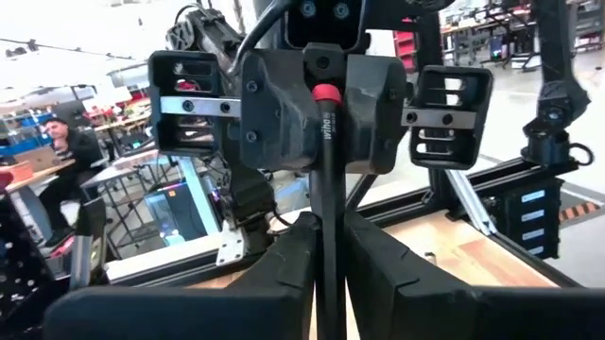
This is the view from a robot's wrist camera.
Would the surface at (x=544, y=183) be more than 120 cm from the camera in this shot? no
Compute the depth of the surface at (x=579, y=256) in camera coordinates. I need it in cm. The camera is 139.3 cm from the surface at (x=579, y=256).
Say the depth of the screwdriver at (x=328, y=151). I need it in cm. Estimated at 9.9 cm.
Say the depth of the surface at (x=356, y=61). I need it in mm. Around 133 mm.
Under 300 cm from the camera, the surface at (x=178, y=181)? yes
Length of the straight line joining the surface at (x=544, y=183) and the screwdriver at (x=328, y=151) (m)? approx 0.674 m
